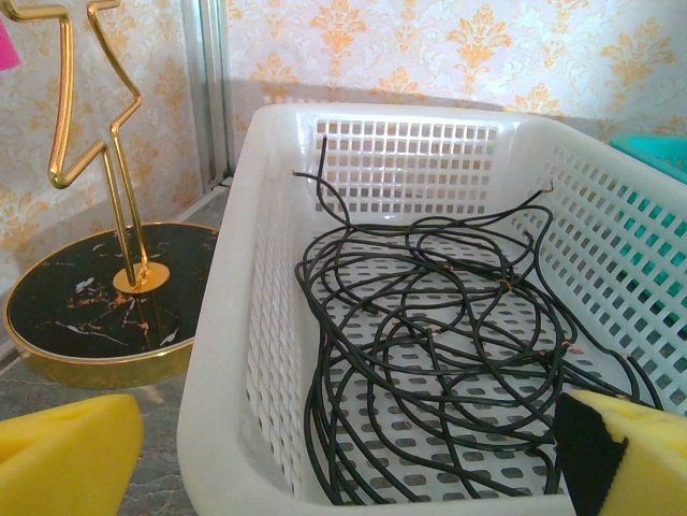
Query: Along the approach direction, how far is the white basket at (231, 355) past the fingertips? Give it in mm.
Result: 29
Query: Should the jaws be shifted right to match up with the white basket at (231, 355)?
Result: no
